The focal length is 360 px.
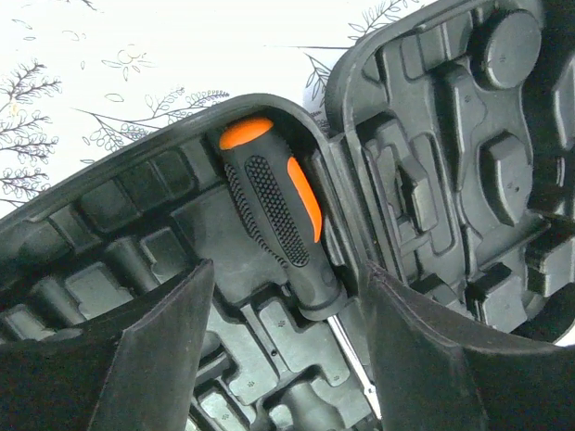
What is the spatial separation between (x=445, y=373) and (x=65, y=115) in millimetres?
148

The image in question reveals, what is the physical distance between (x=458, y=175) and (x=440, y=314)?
13.3 centimetres

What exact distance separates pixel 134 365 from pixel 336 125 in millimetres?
115

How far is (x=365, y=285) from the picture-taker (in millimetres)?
135

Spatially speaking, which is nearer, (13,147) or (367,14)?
(13,147)

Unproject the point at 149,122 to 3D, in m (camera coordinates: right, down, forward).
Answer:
(-0.055, -0.037, 0.146)

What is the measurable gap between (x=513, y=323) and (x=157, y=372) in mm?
249

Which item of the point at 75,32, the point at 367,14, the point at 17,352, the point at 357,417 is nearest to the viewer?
the point at 17,352

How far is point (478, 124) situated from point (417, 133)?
0.03m

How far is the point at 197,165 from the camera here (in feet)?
0.48

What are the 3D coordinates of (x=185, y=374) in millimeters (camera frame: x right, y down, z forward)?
(-32, 50, 111)

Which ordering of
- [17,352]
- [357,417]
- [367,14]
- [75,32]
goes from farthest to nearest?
[357,417] → [367,14] → [75,32] → [17,352]

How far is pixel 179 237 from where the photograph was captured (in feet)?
0.48

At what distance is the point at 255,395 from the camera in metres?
0.18

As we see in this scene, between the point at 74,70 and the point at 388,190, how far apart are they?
139 millimetres

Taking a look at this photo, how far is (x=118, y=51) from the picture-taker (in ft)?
0.44

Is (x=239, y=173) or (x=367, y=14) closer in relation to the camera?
(x=239, y=173)

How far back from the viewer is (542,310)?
0.881ft

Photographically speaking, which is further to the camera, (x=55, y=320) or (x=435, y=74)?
(x=435, y=74)

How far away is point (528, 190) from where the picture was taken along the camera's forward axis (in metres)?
0.21

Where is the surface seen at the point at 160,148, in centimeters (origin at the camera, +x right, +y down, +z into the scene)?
(-4.5, -2.4, 13.0)

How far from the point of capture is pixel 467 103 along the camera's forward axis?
176 mm

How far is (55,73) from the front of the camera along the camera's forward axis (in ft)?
0.43
